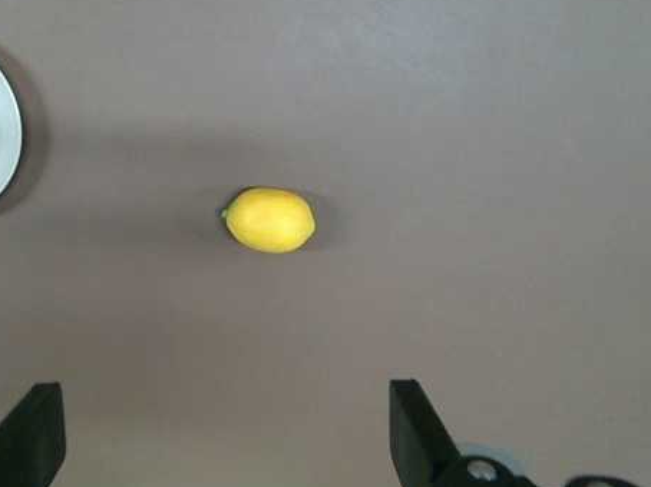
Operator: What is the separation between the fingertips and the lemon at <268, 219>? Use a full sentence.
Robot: Measured at the fingertips, my distance to the lemon at <268, 219> is 36.6 centimeters.
